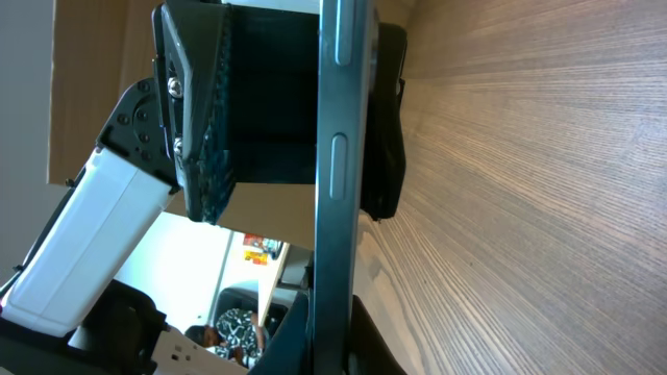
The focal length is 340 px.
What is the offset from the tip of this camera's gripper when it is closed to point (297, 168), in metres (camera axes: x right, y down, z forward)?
(-0.014, -0.043, 0.053)

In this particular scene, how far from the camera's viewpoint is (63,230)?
23.9cm

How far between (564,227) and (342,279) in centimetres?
31.3

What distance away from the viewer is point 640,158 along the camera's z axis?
259 millimetres

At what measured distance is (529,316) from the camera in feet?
1.03

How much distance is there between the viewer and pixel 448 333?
408mm

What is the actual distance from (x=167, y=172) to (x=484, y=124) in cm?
38.9

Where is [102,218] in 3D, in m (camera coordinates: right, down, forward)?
(-0.162, 0.023, 0.238)

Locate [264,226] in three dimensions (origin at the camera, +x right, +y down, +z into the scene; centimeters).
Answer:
(-17.4, 10.5, 89.2)

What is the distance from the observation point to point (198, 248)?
262.0 cm

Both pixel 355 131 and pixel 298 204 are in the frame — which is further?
pixel 298 204

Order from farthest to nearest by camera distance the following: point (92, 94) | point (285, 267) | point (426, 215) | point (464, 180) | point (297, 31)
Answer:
point (285, 267)
point (92, 94)
point (426, 215)
point (464, 180)
point (297, 31)

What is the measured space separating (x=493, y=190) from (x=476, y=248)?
0.07m

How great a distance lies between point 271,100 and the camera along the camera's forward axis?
0.445 ft

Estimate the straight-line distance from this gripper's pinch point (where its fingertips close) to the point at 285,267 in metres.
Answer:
2.36

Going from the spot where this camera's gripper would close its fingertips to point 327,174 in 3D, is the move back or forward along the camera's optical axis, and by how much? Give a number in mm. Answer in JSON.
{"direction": "back", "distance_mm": 31}

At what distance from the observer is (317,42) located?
12.7 centimetres

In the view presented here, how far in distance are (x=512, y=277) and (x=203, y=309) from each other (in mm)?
2848

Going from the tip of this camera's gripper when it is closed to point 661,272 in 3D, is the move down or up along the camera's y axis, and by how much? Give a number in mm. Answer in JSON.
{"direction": "down", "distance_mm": 24}

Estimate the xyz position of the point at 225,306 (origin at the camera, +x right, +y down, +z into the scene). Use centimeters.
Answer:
(-81.0, 93.1, 261.0)

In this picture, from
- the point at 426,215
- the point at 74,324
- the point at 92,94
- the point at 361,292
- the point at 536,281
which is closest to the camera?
the point at 74,324

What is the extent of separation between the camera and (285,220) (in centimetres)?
89.7

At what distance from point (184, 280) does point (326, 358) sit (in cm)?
292.0

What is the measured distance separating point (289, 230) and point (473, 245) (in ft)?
1.90

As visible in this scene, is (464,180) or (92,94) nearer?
(464,180)

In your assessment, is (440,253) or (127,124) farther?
(440,253)

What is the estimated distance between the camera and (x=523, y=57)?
1.330 ft
